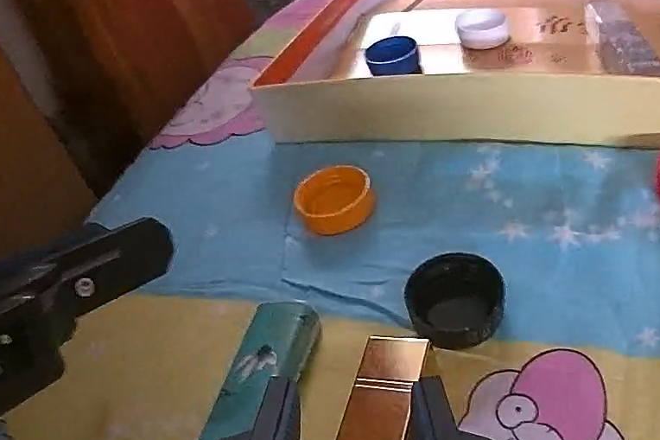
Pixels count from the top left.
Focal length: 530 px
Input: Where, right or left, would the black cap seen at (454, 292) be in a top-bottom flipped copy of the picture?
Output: right
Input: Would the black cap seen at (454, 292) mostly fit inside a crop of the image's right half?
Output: yes
